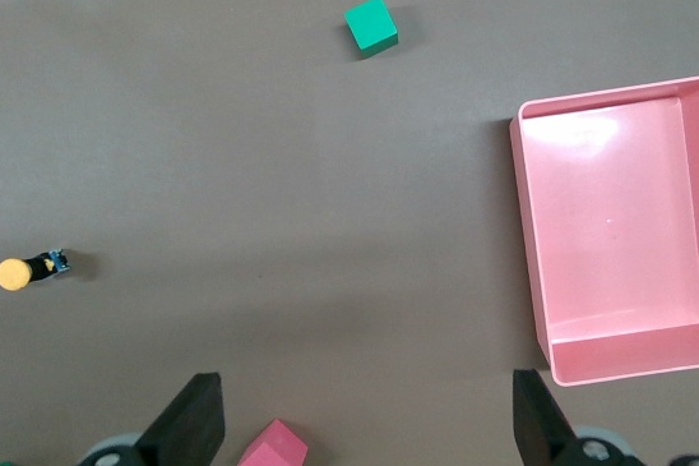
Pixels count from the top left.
Scrolling through this picture from its lower end, which of the pink cube near [272, 464] or the green cube near [370, 23] do you come across first? -> The pink cube
Starting a slow downward pan at the top of the picture, which would a viewer see before the other: the green cube near [370, 23] or the pink cube near [272, 464]? -> The green cube
